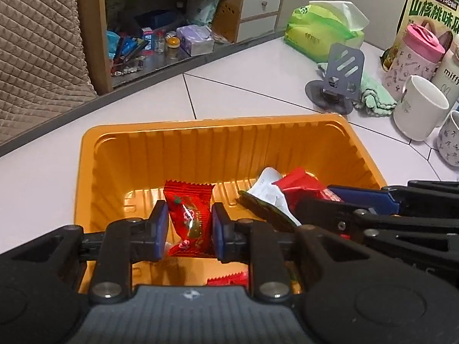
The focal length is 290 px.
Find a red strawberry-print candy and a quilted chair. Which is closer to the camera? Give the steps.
Red strawberry-print candy: at (189, 216), depth: about 14.8 cm
Quilted chair: at (11, 42), depth: about 70.2 cm
Depths: 14.8 < 70.2
Answer: red strawberry-print candy
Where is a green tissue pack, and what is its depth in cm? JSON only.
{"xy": [323, 30], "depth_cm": 47.2}
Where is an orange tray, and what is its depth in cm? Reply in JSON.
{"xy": [275, 141], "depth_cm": 28.5}
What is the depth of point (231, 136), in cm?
27.0
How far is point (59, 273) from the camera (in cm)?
6.5
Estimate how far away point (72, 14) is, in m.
0.781
